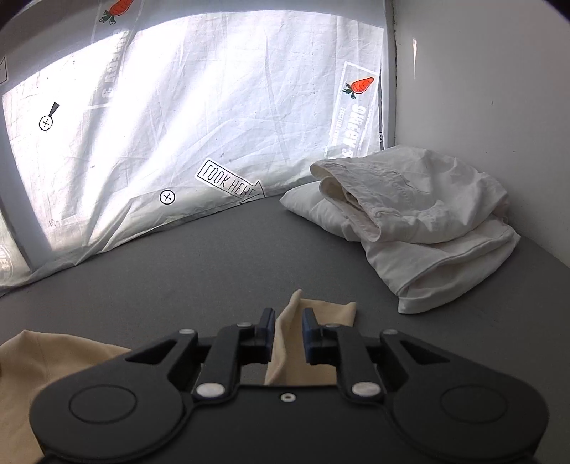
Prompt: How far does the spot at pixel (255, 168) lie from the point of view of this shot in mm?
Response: Roughly 496 millimeters.

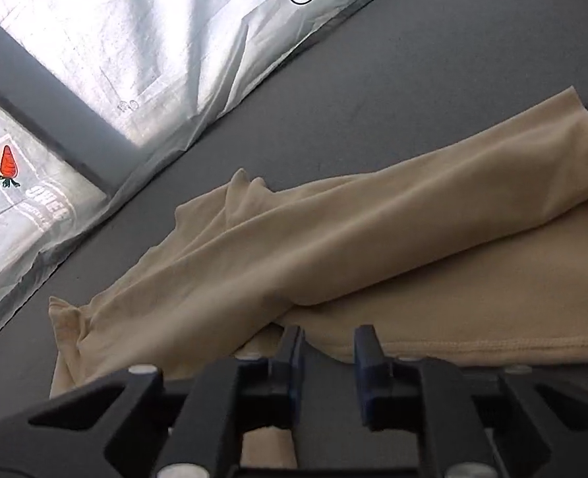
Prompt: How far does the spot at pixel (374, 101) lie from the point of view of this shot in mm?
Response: Roughly 363 millimeters.

